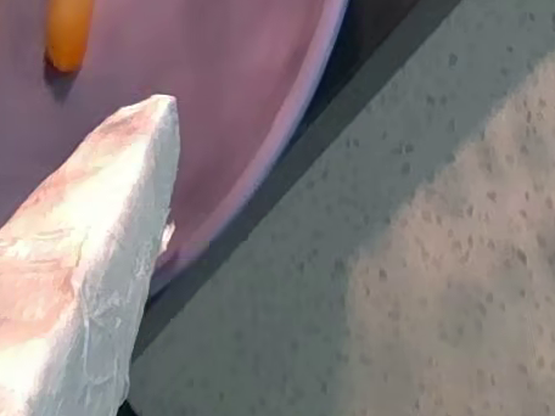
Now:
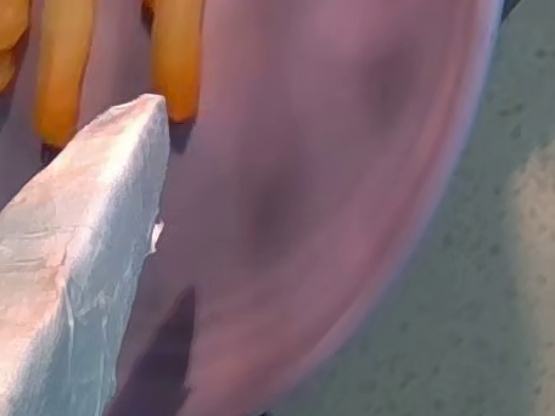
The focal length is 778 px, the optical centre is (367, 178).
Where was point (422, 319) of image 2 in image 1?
[313, 340]
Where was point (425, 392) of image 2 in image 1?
[311, 410]
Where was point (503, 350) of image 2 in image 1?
[386, 369]
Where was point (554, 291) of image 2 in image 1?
[434, 313]
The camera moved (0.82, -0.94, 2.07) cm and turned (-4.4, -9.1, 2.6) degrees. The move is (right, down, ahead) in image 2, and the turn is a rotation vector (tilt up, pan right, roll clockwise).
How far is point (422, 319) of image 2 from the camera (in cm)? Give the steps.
In image 1: (313, 340)
Lens distortion: small
Without the rotation = (313, 340) rotated by (4.4, 9.1, -2.6) degrees = (443, 278)
Shift in y = 278 - 319 = -41 px
Pixels from centre = 278 - 178 = 100 px
Depth = (focal length · move down - pixels from centre · move ahead) / shift = (778 · (-0.94) - 100 · 2.07) / (-41) = (-731.32 - 207) / (-41) = -938.32 / (-41) = 22.9 cm
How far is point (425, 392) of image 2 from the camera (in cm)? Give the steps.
In image 1: (311, 410)
Lens distortion: small
Without the rotation = (311, 410) rotated by (4.4, 9.1, -2.6) degrees = (444, 346)
Shift in y = 346 - 392 = -46 px
Pixels from centre = 346 - 178 = 168 px
Depth = (focal length · move down - pixels from centre · move ahead) / shift = (778 · (-0.94) - 168 · 2.07) / (-46) = (-731.32 - 347.76) / (-46) = -1079.08 / (-46) = 23.5 cm
